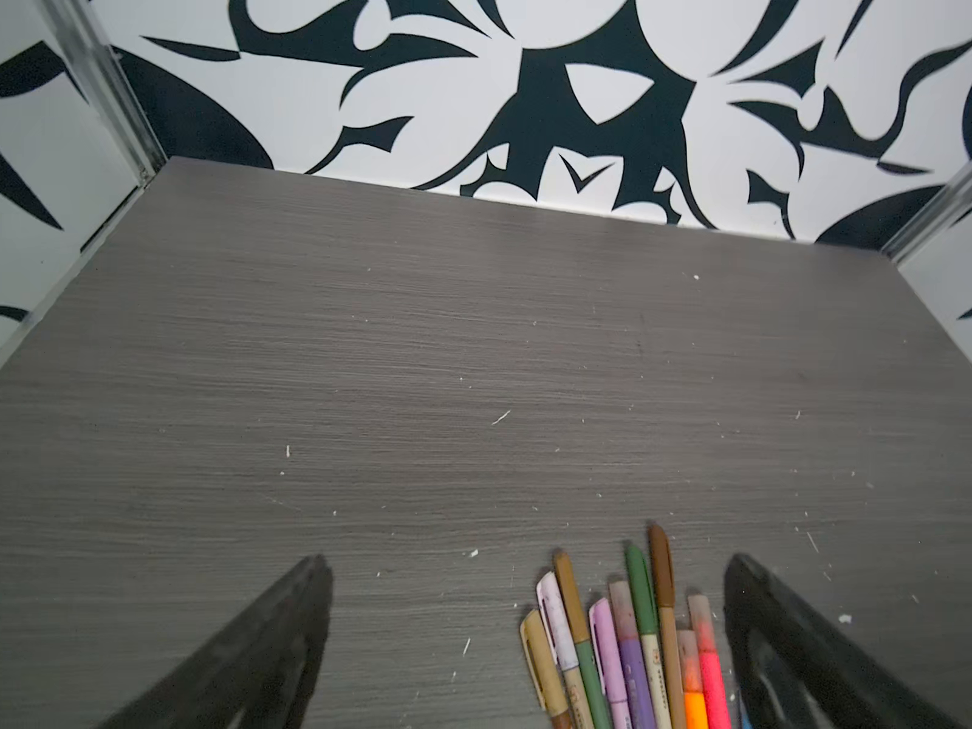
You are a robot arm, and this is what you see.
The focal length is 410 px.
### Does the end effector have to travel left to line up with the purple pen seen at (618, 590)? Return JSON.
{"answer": false}

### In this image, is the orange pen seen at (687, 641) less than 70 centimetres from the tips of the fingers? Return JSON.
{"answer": true}

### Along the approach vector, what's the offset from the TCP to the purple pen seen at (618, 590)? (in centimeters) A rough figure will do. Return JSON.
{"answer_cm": 14}

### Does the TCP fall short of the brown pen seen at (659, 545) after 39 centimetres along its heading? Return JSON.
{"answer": false}

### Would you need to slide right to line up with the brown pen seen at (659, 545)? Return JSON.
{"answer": true}

